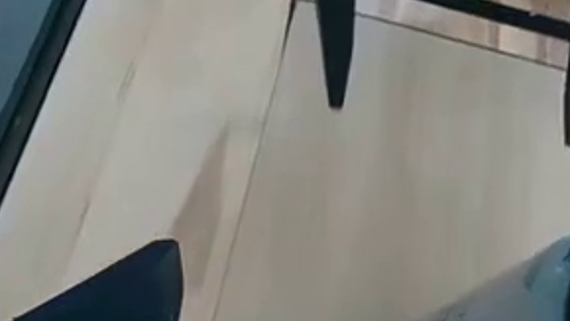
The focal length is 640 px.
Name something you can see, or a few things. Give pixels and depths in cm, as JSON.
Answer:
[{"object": "thin black rail", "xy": [488, 6], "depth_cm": 28.9}]

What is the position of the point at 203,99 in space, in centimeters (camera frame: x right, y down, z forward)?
(-5.6, -4.3, 45.6)

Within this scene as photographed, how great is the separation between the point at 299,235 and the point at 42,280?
0.659 feet

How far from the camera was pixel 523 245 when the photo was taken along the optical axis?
0.28m

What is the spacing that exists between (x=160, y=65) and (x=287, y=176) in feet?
0.71

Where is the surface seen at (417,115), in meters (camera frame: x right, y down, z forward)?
(0.064, -0.022, 0.299)

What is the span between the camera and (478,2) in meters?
0.29

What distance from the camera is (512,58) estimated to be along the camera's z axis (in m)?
0.32

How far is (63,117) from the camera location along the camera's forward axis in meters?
0.44

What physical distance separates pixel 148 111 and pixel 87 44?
0.226 ft

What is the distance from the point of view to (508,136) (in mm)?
299

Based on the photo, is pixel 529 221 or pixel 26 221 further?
pixel 26 221

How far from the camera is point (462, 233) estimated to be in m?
0.28

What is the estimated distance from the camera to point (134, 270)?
0.306ft

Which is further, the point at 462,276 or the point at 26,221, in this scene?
the point at 26,221

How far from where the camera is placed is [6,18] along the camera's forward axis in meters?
1.43

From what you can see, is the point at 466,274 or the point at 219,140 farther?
the point at 219,140

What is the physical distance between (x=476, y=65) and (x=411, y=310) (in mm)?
129
